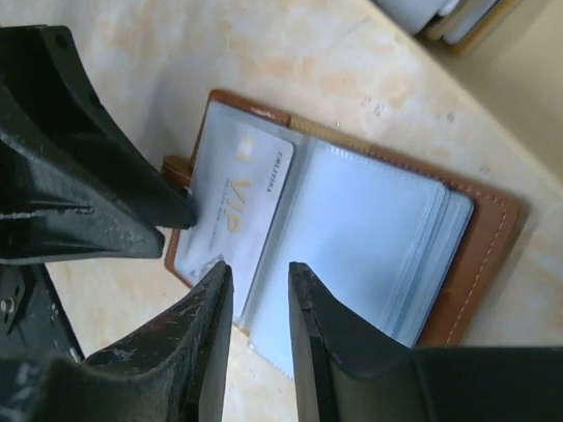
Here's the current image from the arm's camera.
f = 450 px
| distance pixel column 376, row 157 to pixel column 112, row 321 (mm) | 221 |
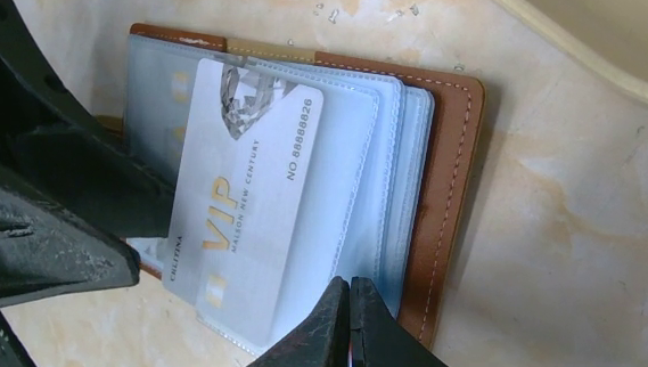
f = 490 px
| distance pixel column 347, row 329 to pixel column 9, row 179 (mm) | 119 |
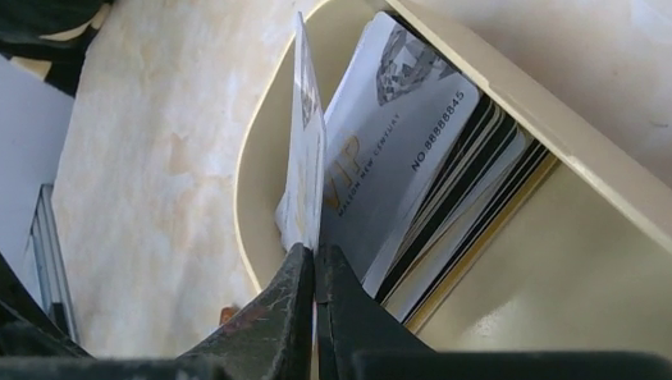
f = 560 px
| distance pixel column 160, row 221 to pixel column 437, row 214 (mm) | 271 |
